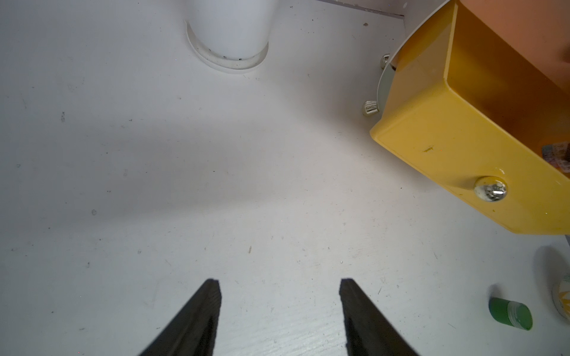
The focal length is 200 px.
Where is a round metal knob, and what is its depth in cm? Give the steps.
Location: (489, 188)
Endpoints: (490, 176), (490, 201)
Span in the image = 201 - 176 = 25 px
Real span ≈ 2.2 cm
Depth = focal length * real span / span in the image = 200 * 2.2 / 25 = 17.6 cm
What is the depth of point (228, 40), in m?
0.245
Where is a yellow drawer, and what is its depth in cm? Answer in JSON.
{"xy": [473, 113], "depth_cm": 15.4}
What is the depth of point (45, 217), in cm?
19.7
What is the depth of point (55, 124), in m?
0.220
